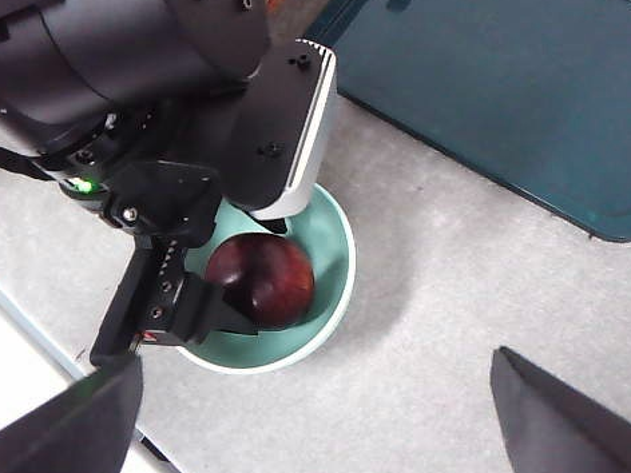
(1) What distance is there between the plum seen at (260,281) and the bowl seen at (334,255), in millimeters?
Solution: My estimate is 57 mm.
(2) The plum seen at (260,281) or the dark teal rectangular plastic tray seen at (539,66), which one's closer?
Solution: That's the plum.
(3) Could you estimate how far the bowl seen at (334,255) is from the camera, in millimeters?
Solution: Somewhere near 366 mm.
